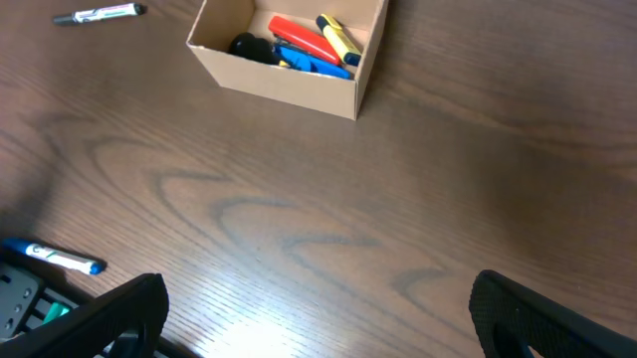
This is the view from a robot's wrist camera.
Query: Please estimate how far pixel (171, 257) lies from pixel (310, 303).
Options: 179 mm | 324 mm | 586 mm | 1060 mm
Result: 179 mm
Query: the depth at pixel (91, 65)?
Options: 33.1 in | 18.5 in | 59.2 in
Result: 18.5 in
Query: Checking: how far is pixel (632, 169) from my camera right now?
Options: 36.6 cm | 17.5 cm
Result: 36.6 cm
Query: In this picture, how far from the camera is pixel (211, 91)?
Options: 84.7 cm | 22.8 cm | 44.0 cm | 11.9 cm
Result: 44.0 cm
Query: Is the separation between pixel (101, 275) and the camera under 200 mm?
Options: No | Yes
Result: No
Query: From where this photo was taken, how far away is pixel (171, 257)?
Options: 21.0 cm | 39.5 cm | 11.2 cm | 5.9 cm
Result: 39.5 cm
